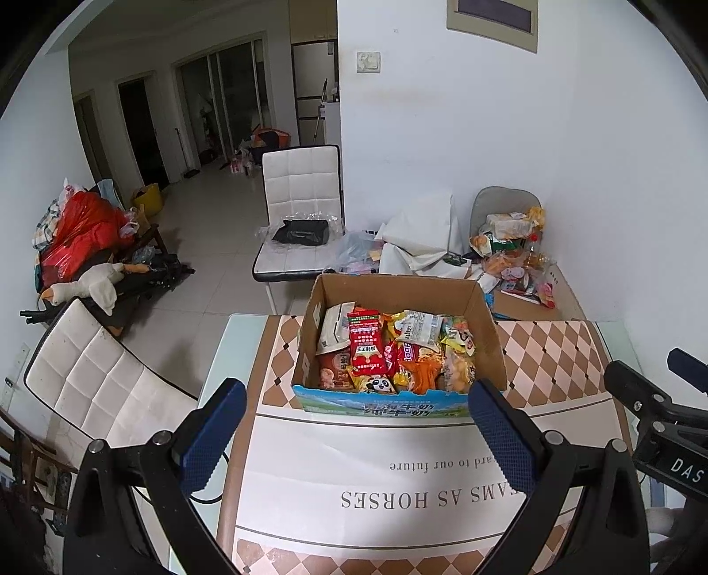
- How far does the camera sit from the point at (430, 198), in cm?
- 119.2 cm
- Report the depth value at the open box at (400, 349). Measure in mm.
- 519 mm
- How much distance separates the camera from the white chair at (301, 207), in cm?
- 143.5 cm
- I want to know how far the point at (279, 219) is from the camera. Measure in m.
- 1.474 m
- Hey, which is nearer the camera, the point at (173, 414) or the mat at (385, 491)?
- The mat at (385, 491)
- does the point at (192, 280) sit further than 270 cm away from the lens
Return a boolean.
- False
